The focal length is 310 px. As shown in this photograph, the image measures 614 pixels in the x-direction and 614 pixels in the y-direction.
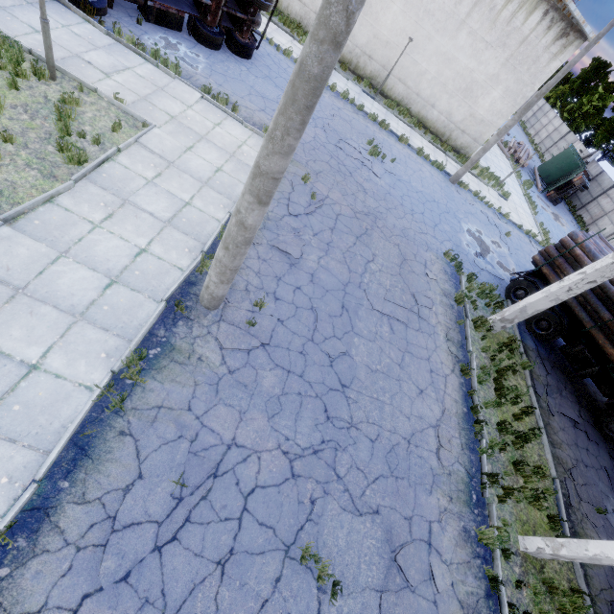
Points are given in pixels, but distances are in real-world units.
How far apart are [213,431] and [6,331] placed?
145 inches

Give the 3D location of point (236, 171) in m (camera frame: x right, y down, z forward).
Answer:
(-2.21, -4.26, 9.64)

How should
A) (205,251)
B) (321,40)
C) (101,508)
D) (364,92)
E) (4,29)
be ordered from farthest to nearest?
(364,92)
(4,29)
(205,251)
(101,508)
(321,40)

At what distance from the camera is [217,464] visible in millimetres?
5348

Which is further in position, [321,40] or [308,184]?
[308,184]

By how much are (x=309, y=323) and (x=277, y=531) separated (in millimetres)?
4367

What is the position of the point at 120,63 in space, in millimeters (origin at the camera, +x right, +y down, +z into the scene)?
(-5812, -7575, 9562)

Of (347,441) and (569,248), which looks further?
(569,248)

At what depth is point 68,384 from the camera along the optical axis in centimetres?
494

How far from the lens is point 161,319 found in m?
6.17

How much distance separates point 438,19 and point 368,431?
75.3 feet

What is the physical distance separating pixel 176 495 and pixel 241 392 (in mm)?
1969

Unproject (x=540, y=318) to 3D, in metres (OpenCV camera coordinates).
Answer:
(9.93, 0.47, 13.05)

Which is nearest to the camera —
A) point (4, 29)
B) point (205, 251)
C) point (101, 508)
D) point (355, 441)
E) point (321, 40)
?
point (321, 40)

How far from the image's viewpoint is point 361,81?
65.0ft

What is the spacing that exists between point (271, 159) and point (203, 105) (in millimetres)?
8959

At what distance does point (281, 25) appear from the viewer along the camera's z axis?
61.3ft

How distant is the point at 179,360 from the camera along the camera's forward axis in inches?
234

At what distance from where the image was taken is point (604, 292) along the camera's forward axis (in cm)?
1116

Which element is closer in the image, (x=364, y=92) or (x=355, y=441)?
(x=355, y=441)

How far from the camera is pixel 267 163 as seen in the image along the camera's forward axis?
157 inches

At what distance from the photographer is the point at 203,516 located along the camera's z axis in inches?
193

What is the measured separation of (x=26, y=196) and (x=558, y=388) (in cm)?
1749
